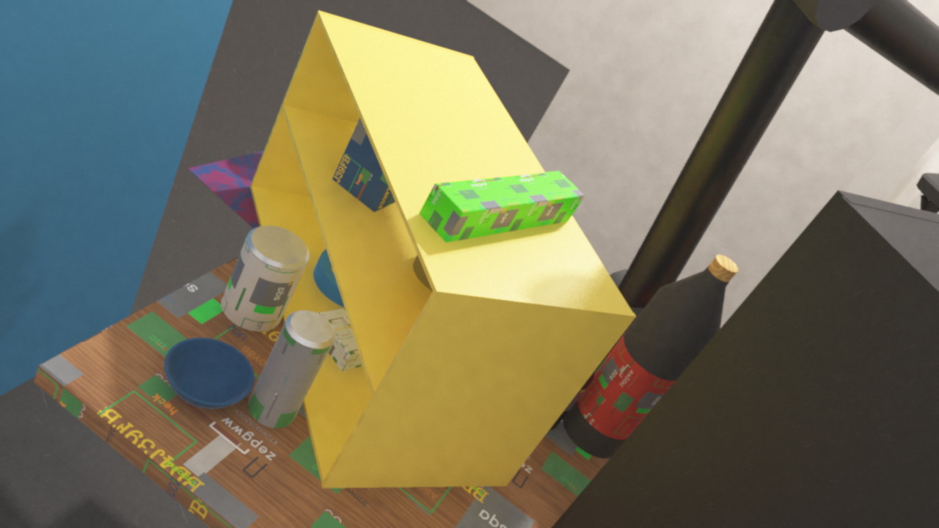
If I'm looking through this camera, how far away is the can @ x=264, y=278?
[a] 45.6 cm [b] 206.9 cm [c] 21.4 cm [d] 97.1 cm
[d] 97.1 cm
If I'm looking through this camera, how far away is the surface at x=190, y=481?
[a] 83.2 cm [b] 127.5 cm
[a] 83.2 cm
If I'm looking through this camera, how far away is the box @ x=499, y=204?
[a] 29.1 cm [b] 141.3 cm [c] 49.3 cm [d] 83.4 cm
[d] 83.4 cm
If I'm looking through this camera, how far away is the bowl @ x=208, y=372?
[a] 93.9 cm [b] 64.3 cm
[a] 93.9 cm
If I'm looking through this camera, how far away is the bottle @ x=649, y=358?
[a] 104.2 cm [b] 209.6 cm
[a] 104.2 cm
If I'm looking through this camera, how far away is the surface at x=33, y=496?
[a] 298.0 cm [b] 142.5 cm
[b] 142.5 cm
